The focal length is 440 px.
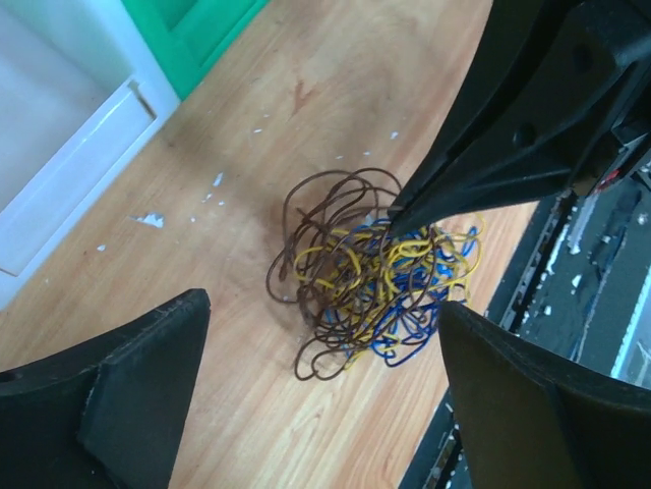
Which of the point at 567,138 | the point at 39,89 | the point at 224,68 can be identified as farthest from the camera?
the point at 224,68

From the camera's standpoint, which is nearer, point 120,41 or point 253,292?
point 120,41

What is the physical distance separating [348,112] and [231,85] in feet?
0.252

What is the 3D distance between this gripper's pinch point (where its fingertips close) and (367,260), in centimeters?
10.9

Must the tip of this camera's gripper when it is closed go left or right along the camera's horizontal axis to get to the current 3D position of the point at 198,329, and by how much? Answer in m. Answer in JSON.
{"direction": "left", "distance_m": 0.039}

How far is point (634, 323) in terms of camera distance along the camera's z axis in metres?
0.405

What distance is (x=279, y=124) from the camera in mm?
265

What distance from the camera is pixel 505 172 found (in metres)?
0.182

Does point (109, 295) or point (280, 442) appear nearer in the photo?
point (109, 295)

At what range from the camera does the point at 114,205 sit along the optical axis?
0.733 feet

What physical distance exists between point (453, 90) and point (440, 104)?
0.058 ft

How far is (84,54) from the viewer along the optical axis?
0.198 meters

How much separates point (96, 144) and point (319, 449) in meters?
0.209

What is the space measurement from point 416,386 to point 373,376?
36mm

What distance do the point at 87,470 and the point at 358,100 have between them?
0.261 m

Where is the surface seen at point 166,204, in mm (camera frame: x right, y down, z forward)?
(-85, -21, 235)

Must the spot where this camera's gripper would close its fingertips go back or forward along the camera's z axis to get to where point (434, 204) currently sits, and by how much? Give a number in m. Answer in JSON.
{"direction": "forward", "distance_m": 0.043}

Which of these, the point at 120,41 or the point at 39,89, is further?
the point at 39,89

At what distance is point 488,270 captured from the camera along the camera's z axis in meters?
0.334

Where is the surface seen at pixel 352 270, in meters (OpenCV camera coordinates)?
(0.016, 0.015, 0.256)

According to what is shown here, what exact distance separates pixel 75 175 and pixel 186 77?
0.067m

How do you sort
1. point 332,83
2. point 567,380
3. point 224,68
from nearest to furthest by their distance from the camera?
point 567,380
point 224,68
point 332,83

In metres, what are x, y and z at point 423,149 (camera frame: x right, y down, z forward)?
(0.069, -0.067, 0.311)

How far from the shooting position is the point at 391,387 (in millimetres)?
291

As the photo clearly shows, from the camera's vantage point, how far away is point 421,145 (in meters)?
0.311

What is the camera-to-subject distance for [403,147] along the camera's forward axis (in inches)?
11.97

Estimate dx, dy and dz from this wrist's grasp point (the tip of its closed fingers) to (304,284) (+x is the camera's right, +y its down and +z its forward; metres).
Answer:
(-0.011, 0.004, 0.114)
